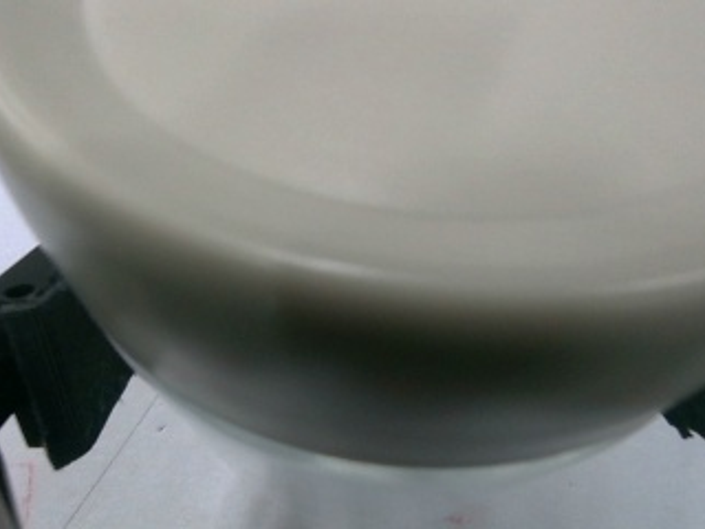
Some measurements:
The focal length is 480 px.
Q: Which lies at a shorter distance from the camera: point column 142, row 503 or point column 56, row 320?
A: point column 56, row 320
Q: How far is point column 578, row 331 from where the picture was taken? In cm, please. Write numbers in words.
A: seven centimetres
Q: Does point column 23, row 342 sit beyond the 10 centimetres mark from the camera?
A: no
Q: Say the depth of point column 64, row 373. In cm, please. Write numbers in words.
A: seven centimetres
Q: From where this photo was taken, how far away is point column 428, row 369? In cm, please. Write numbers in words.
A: six centimetres
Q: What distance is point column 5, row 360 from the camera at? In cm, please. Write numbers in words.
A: seven centimetres
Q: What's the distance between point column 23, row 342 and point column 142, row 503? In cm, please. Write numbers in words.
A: twelve centimetres
